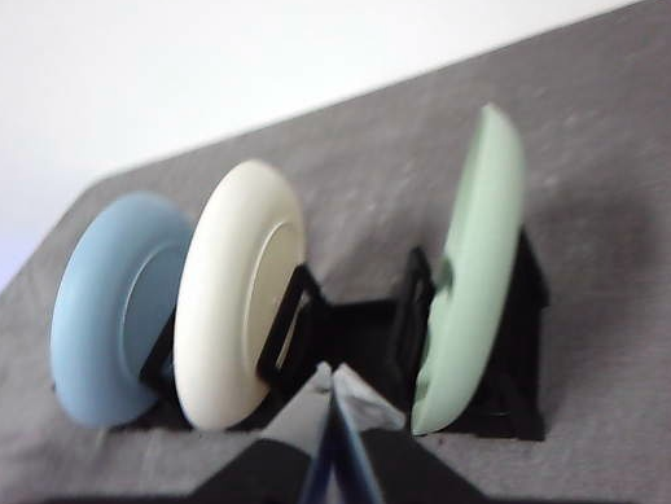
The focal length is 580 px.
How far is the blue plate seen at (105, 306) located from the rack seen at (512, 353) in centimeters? 28.3
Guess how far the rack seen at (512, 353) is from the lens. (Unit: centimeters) 32.3
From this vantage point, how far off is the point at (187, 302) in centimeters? 33.6
